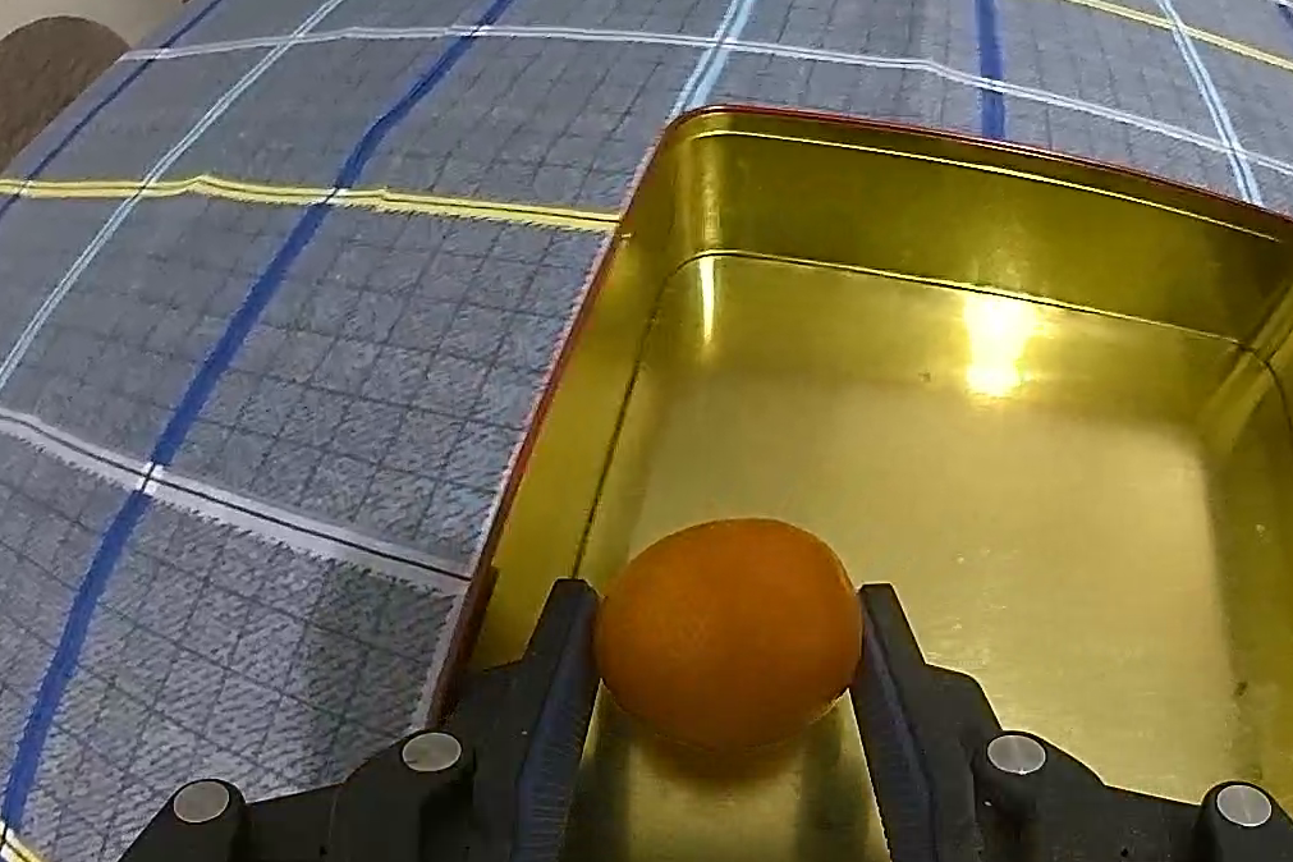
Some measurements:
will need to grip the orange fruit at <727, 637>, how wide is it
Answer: Approx. 3.6 cm.
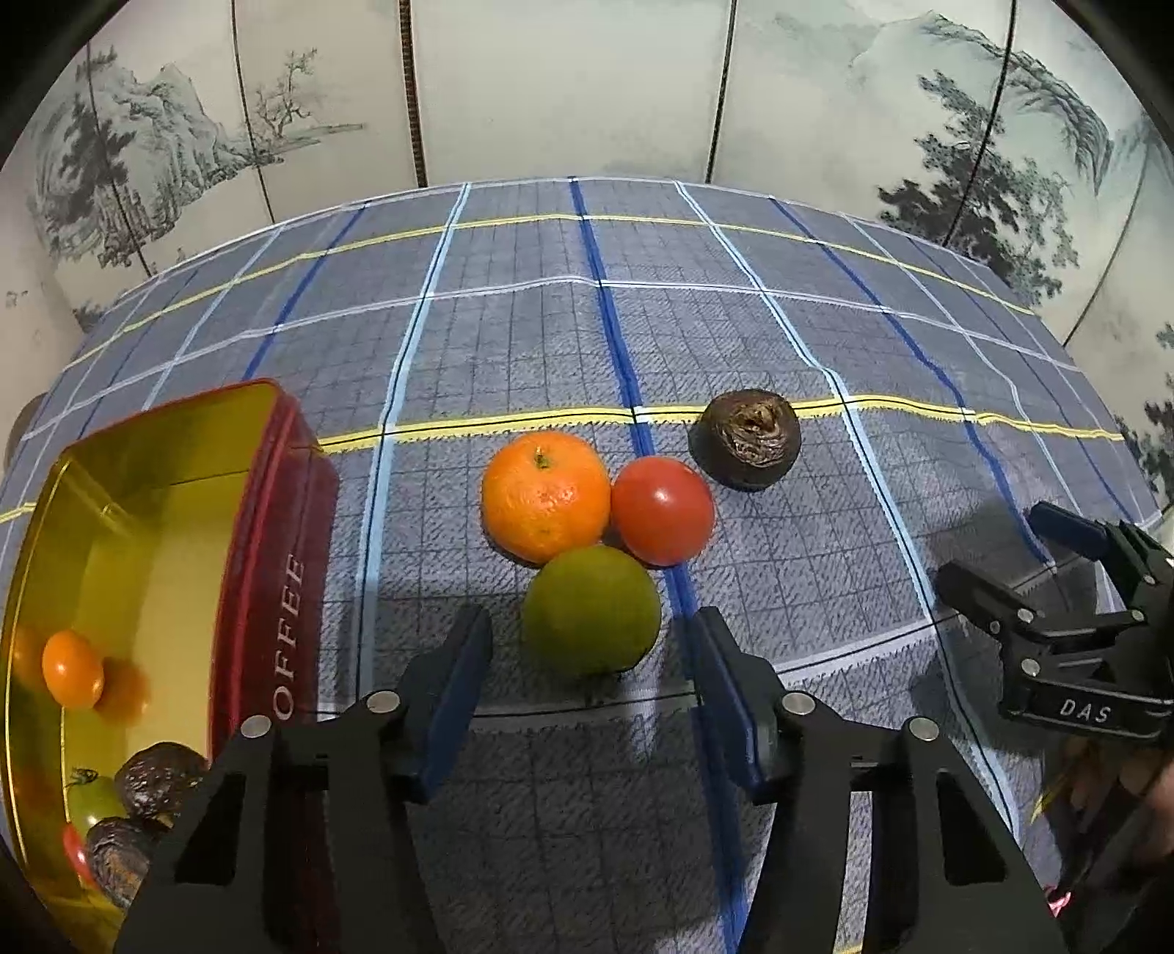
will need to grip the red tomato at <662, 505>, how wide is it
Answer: Approx. 3.1 cm.
